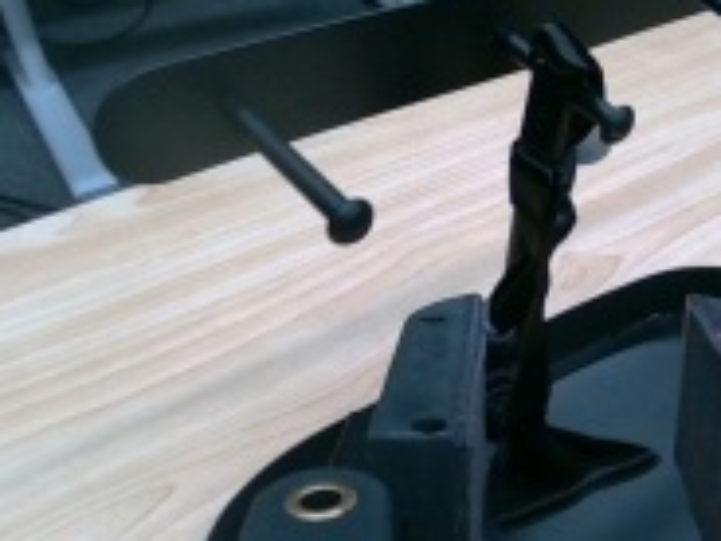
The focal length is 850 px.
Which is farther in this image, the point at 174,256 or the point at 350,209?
the point at 174,256

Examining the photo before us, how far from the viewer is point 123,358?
37.4 centimetres

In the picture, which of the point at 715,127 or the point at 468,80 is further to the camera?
the point at 715,127

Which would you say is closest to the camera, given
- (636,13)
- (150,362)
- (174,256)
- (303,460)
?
(636,13)

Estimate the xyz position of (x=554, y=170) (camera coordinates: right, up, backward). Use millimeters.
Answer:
(44, 23, -191)

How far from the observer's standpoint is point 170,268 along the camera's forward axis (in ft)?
1.356

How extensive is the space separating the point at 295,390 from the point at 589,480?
169mm

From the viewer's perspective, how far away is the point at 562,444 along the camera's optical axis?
22.9 centimetres

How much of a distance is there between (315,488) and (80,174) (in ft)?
4.778

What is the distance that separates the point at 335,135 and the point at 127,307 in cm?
15.5

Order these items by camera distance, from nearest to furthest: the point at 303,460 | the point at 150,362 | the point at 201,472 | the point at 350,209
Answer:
the point at 350,209 < the point at 303,460 < the point at 201,472 < the point at 150,362

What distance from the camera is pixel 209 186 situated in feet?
1.491

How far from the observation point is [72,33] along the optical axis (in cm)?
182.1

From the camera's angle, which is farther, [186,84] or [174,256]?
[174,256]

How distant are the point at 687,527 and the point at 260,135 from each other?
23.0 cm

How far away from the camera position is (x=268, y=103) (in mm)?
174

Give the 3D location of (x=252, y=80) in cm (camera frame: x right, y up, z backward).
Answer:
(-1.9, 3.6, -16.9)

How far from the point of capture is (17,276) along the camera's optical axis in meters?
0.412

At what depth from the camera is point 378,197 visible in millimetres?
445

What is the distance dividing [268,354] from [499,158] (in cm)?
17.7

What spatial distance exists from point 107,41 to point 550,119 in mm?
1745

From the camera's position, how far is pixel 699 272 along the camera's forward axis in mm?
354

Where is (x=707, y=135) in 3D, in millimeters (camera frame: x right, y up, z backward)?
(203, 80, -479)
